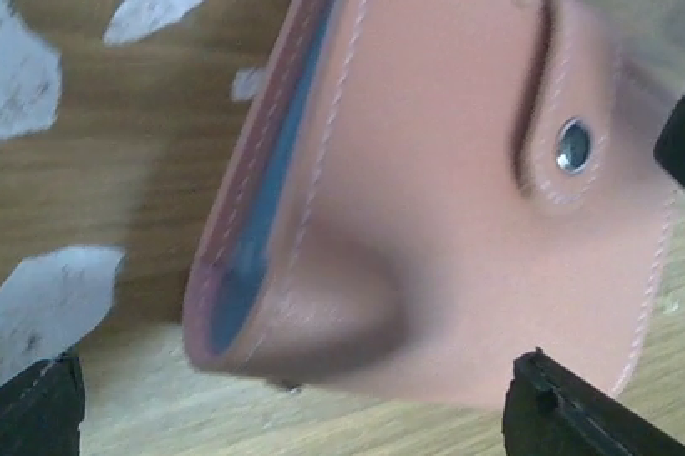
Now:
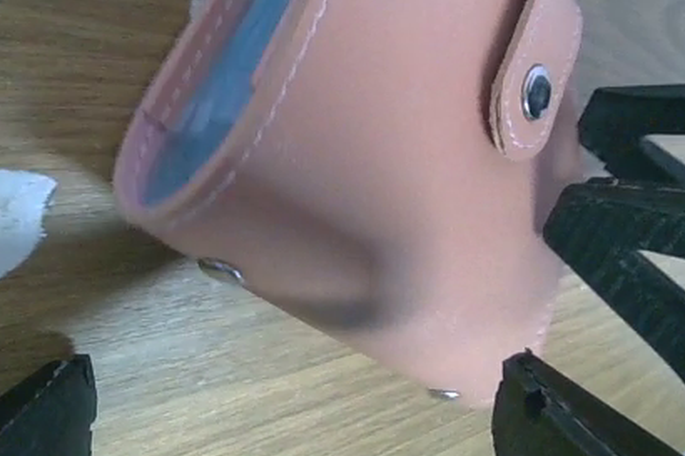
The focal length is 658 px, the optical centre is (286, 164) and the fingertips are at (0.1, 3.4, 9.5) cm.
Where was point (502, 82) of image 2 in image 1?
[531, 148]
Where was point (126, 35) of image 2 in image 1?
[176, 119]
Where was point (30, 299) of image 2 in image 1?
[106, 357]
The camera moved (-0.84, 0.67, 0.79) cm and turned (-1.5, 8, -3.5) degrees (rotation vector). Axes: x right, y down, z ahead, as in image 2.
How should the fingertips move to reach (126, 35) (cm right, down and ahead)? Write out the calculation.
Same point in image 1: (176, 119)
Lens distortion: small
Without the rotation = (176, 119) rotated by (1.5, -8, 3.5) degrees = (82, 90)
Shift in y = 90 - 35 = 55 px
Pixels from centre = 90 - 164 = -74 px
Depth = (focal length * move down - pixels from centre * move ahead) / shift = (658 * 0.67 - (-74) * 0.79) / 55 = (440.86 - (-58.46)) / 55 = 499.32 / 55 = 9.1 cm
Right of the camera = (x - centre x) * depth / focal length = (126 - 286) * 9.1 / 658 = -2.2 cm
Down from the camera = (y - centre y) * depth / focal length = (35 - 164) * 9.1 / 658 = -1.8 cm
From the fingertips = (right, down, depth) - fingertips = (-2.2, -1.8, 9.1) - (0.1, 3.4, 9.5) = (-2.3, -5.2, -0.4) cm
Is that point where the fingertips would close? no
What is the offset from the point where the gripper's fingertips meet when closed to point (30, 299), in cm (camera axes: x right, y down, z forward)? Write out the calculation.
Same point in image 1: (106, 357)
Lens distortion: small
Without the rotation = (106, 357) rotated by (1.5, -8, 3.5) degrees = (-7, 333)
Shift in x = -7 - 30 = -37 px
Pixels from centre = -7 - 286 = -293 px
Depth = (focal length * move right - pixels from centre * move ahead) / shift = (658 * (-0.84) - (-293) * 0.79) / (-37) = (-552.72 - (-231.47)) / (-37) = -321.25 / (-37) = 8.7 cm
Right of the camera = (x - centre x) * depth / focal length = (30 - 286) * 8.7 / 658 = -3.4 cm
Down from the camera = (y - centre y) * depth / focal length = (299 - 164) * 8.7 / 658 = 1.8 cm
From the fingertips = (right, down, depth) - fingertips = (-3.4, 1.8, 8.7) - (0.1, 3.4, 9.5) = (-3.5, -1.6, -0.8) cm
Is that point where the fingertips would close? no
